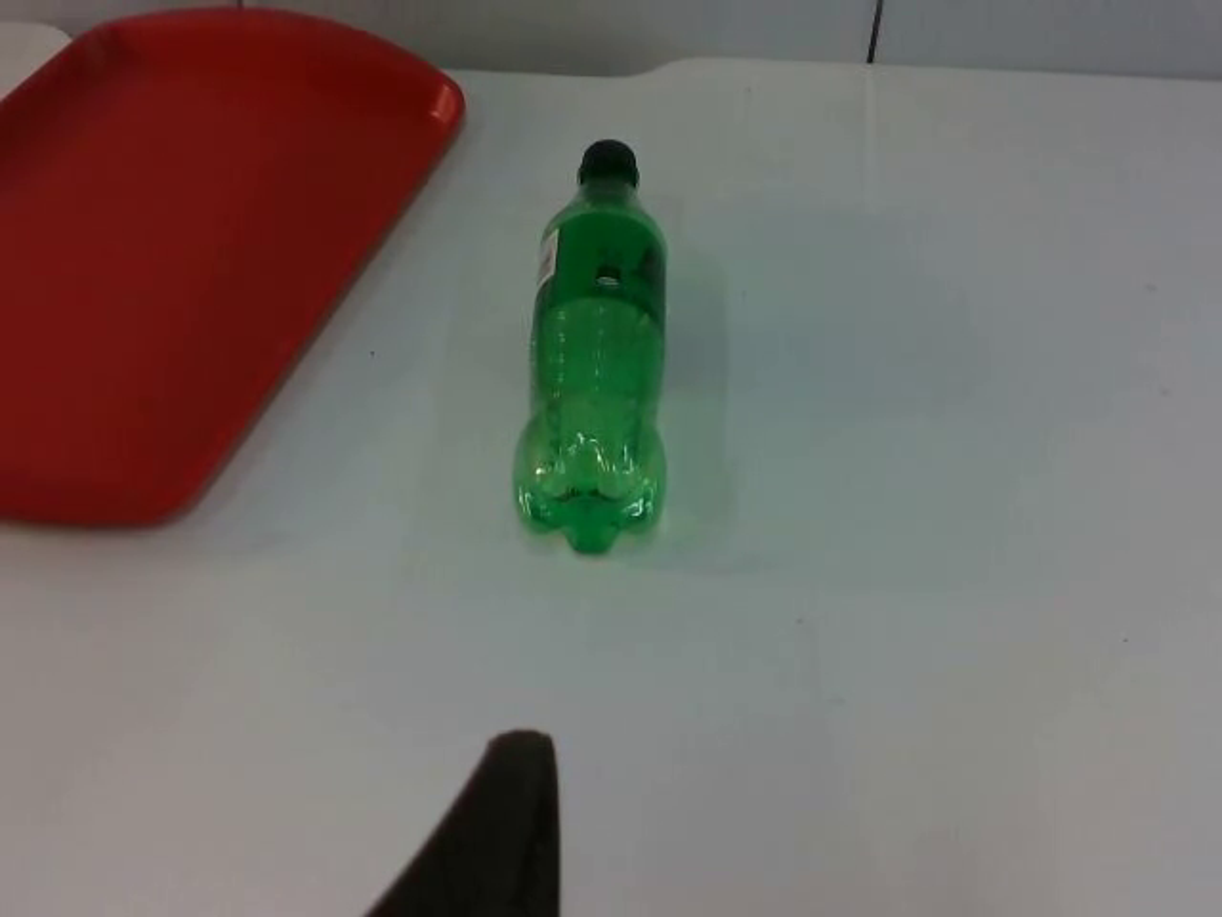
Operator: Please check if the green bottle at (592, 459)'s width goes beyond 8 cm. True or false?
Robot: False.
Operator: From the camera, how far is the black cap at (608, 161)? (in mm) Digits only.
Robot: 594
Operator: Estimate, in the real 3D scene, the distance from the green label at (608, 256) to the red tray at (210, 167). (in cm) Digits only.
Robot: 27.5
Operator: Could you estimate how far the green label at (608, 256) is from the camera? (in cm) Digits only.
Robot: 51.3
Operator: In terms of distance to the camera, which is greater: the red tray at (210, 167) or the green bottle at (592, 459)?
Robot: red tray
